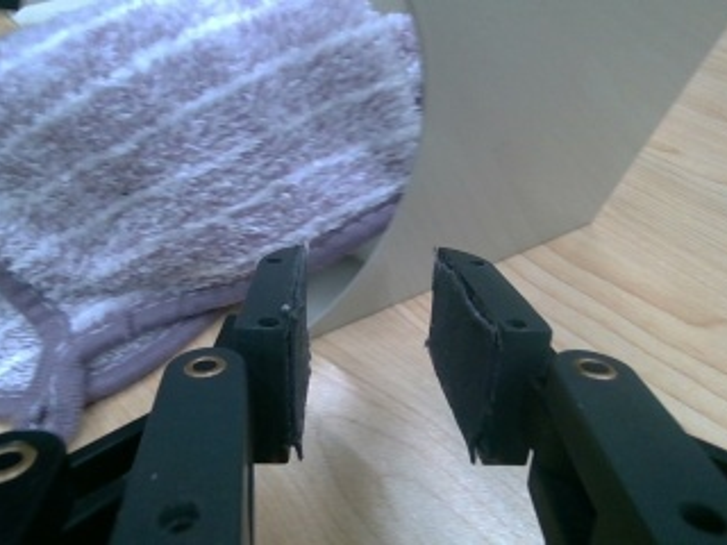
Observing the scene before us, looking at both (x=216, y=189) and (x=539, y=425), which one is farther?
(x=216, y=189)

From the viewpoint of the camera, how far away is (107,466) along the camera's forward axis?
63 mm

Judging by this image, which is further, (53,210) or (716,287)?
(716,287)

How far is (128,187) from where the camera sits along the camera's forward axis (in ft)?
0.472

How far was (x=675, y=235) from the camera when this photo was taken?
0.681 ft

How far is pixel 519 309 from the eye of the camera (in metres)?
0.081

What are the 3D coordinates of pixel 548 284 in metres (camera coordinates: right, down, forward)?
(0.065, 0.004, 0.179)

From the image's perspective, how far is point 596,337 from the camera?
0.548ft

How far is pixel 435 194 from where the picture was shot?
0.431 ft

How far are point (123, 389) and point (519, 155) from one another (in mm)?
127

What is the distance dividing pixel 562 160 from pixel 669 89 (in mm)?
41

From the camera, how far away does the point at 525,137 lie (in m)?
0.136

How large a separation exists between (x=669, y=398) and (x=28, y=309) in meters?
0.192

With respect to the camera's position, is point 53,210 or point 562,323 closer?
point 53,210

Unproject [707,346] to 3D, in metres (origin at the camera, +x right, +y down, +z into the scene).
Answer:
(0.114, 0.025, 0.171)

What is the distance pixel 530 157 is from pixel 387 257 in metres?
0.050

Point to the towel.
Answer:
(132, 146)

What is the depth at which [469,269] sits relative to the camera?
3.76 inches
